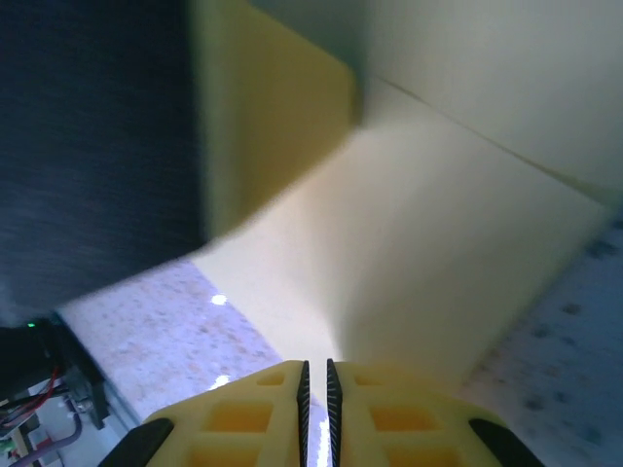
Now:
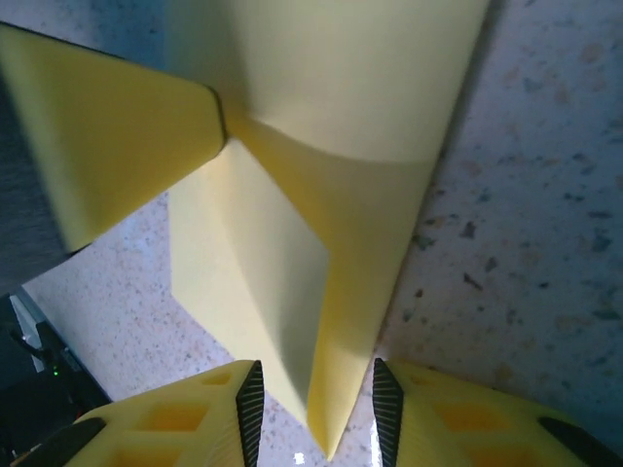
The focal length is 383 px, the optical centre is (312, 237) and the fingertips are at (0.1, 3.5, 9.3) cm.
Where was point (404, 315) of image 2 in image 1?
[538, 330]
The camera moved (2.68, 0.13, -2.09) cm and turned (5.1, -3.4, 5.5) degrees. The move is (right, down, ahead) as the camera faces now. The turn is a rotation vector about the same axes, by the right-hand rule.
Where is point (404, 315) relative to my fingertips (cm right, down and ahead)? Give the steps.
Match in image 1: (538, 330)
Lens distortion: small
Corrected for the turn = (538, 330) rotated by (-5.1, 3.4, -5.5) degrees = (586, 346)
Parallax in x = 586 - 404 = 182 px
Pixels from centre = 586 - 312 = 274 px
Depth = (focal length * move right - pixels from centre * move ahead) / parallax = (383 * 2.68 - 274 * (-2.09)) / 182 = (1026.44 - (-572.66)) / 182 = 1599.1 / 182 = 8.8 cm
Right of the camera = (x - centre x) * depth / focal length = (404 - 312) * 8.8 / 383 = 2.1 cm
Down from the camera = (y - centre y) * depth / focal length = (315 - 237) * 8.8 / 383 = 1.8 cm
From the fingertips = (right, down, depth) - fingertips = (2.1, 1.8, 8.8) - (0.1, 3.5, 9.3) = (2.0, -1.7, -0.5) cm
If I closed now, would that point be between the fingertips? maybe
